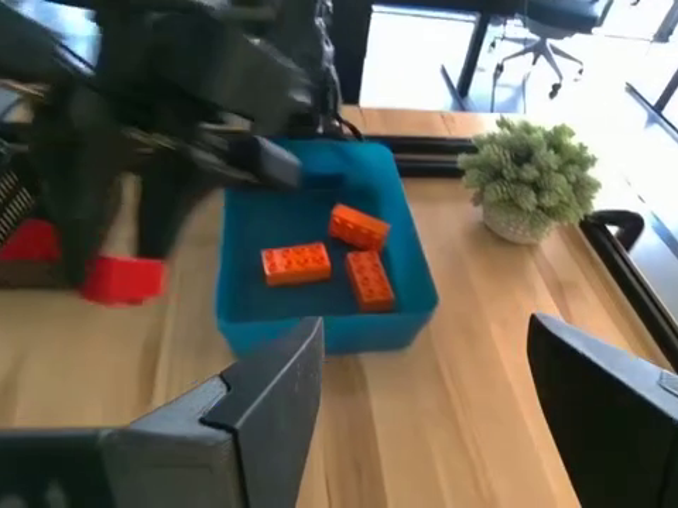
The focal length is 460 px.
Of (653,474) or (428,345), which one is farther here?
(428,345)

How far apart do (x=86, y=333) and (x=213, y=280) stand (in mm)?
116

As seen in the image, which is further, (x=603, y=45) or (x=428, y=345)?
(x=603, y=45)

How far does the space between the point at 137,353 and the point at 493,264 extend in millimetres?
376

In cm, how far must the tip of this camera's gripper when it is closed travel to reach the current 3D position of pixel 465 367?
34.2

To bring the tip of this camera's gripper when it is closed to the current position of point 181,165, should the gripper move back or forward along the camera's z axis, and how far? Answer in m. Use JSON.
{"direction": "forward", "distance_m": 0.124}

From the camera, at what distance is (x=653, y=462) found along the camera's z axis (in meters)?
0.059

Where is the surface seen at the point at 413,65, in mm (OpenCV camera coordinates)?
(473, -1187, 2852)

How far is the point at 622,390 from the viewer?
0.216ft

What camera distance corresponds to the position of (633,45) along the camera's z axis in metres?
3.397

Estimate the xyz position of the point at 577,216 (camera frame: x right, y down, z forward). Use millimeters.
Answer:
(259, -41, 473)

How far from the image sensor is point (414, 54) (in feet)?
9.747

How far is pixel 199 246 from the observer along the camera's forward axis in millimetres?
502

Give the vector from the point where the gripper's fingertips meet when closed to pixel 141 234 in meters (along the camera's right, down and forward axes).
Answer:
(-0.121, -0.028, 0.135)

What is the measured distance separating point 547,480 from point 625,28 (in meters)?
4.275

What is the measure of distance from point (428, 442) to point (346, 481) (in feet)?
0.244

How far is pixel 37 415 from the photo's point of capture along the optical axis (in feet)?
1.207

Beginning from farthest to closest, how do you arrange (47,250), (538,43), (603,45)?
(603,45) → (538,43) → (47,250)

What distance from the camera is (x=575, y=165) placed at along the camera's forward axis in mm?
466

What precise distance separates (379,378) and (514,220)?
229mm

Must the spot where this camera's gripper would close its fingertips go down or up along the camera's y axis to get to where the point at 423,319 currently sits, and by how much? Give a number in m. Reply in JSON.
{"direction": "down", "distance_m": 0.038}

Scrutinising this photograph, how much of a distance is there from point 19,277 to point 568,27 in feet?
10.598

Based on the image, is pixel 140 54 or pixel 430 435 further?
pixel 430 435

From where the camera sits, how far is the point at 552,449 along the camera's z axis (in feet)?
1.222

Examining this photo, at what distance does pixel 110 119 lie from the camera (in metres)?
0.217

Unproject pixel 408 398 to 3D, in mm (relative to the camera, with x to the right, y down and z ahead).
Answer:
(62, 127, 397)

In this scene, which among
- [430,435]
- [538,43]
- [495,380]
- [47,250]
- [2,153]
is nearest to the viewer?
[430,435]
